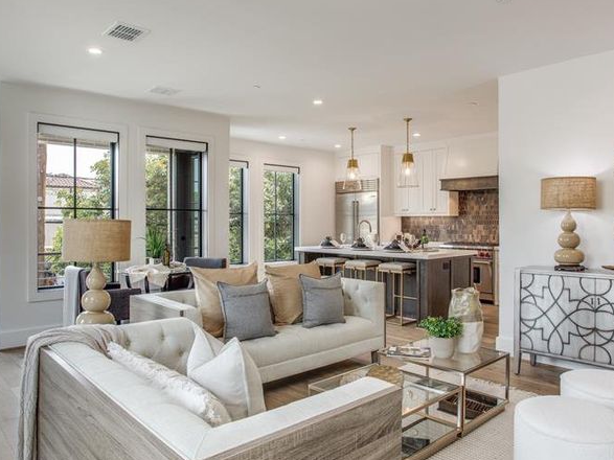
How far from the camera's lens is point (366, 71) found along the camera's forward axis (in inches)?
174

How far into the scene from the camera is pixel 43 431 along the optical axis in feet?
6.64

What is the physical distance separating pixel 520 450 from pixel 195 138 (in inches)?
201

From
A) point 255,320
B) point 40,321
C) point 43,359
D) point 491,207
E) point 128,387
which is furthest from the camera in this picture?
point 491,207

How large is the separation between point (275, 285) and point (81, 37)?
2422 mm

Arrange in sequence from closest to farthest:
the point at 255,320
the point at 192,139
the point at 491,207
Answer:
the point at 255,320
the point at 192,139
the point at 491,207

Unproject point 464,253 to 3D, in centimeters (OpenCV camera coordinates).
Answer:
(214, 31, 655)

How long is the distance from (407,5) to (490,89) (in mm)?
2394

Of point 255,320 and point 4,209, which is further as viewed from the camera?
point 4,209

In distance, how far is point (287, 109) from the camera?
593cm

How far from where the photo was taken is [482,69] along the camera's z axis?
4366 mm

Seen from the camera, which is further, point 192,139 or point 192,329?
point 192,139

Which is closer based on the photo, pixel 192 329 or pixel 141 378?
pixel 141 378

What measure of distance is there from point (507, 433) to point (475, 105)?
4.05 m

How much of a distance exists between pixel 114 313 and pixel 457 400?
300cm

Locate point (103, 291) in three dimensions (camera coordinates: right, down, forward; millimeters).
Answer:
(-1228, 366, 2806)

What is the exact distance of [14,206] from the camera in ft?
15.5

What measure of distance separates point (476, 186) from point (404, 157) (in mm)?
2004

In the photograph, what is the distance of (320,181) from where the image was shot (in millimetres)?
9277

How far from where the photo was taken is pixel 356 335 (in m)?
3.87

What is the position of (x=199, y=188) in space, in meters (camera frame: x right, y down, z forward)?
(-1.44, -0.55, 6.24)

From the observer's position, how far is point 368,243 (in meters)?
7.17

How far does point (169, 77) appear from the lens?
4567 millimetres
